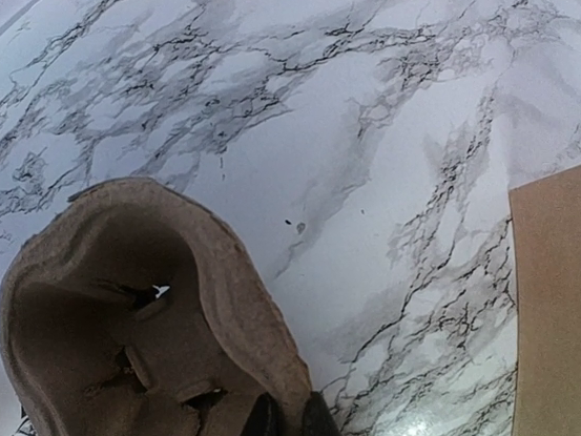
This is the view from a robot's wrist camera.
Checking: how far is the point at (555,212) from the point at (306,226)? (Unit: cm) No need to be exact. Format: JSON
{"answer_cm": 13}
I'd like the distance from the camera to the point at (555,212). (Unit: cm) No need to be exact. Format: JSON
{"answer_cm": 14}
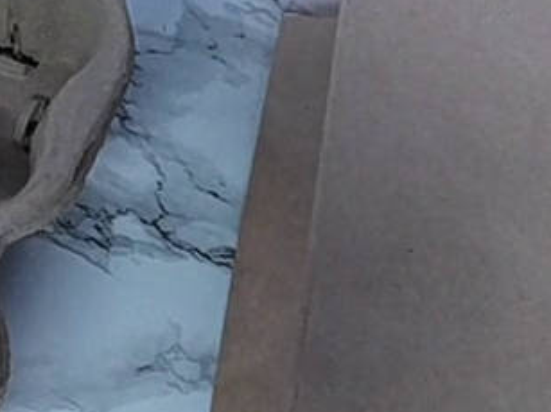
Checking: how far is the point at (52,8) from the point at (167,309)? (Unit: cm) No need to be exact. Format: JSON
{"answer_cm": 12}
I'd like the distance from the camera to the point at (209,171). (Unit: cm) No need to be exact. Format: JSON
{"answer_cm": 25}
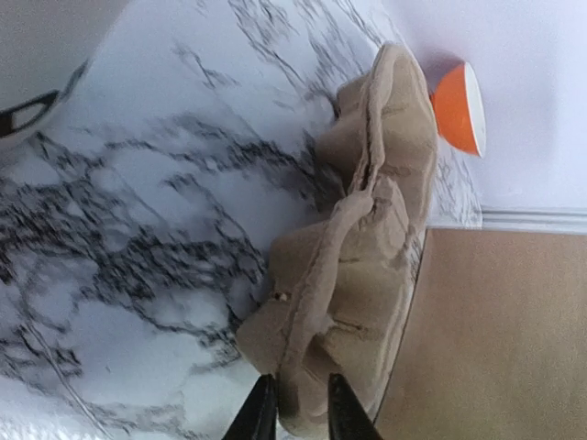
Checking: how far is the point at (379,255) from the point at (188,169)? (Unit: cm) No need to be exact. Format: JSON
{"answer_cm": 10}
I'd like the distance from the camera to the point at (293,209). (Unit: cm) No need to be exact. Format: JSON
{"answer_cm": 17}
